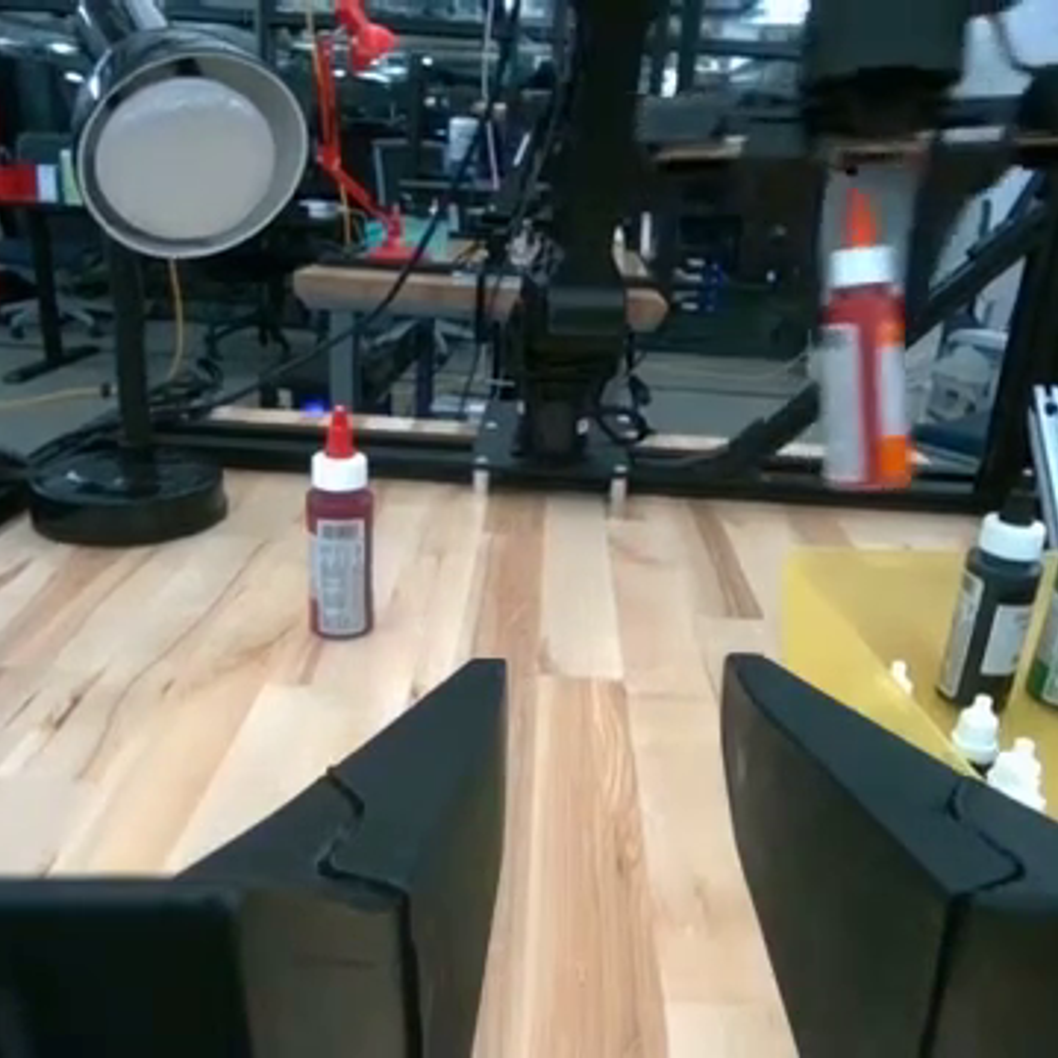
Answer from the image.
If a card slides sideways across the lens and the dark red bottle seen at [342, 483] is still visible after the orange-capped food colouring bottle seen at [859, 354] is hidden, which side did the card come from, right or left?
Right.
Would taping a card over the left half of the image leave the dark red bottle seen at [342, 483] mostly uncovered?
No.
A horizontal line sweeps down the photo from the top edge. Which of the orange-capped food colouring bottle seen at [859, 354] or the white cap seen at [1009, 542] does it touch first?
The orange-capped food colouring bottle.
